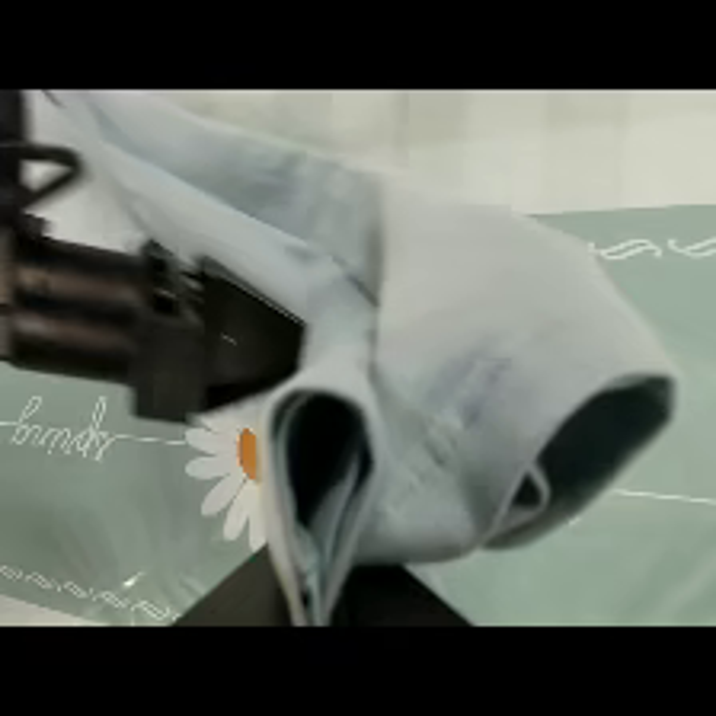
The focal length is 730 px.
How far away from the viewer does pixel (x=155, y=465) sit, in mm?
Roughly 490 millimeters from the viewpoint.
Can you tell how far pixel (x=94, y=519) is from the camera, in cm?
It's roughly 51.8 centimeters from the lens.
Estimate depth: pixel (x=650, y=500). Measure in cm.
Somewhere near 35.2 centimeters.
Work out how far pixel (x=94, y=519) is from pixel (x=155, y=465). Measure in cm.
Approximately 7.0 centimeters.
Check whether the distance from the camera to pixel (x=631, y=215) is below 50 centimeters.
Yes
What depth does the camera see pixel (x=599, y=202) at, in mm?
The depth is 358 millimeters.
